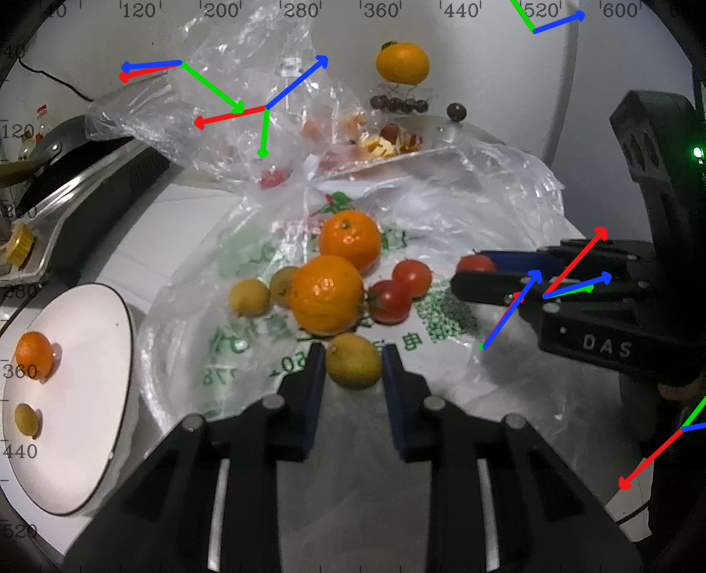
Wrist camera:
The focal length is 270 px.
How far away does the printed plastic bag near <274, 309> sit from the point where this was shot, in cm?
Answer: In this image, the depth of the printed plastic bag near <274, 309> is roughly 17.3 centimeters.
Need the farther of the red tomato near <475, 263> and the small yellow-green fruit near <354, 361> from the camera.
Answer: Of the red tomato near <475, 263> and the small yellow-green fruit near <354, 361>, the one with the larger depth is the red tomato.
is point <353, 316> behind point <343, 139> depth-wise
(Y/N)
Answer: N
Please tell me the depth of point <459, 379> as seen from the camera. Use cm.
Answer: Point <459, 379> sits 14.5 centimeters from the camera.
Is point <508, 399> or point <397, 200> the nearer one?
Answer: Comparing how far point <508, 399> and point <397, 200> are from the camera, the nearer is point <508, 399>.
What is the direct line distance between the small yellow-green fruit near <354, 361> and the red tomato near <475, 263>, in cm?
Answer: The vector from the small yellow-green fruit near <354, 361> to the red tomato near <475, 263> has a length of 9.3 centimeters.
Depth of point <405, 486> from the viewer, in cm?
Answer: From the viewpoint of this photo, point <405, 486> is 10.2 centimeters away.
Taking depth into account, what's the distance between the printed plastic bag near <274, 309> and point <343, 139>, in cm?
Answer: The printed plastic bag near <274, 309> and point <343, 139> are 23.5 centimeters apart.
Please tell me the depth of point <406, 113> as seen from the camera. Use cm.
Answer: The depth of point <406, 113> is 42.1 centimeters.
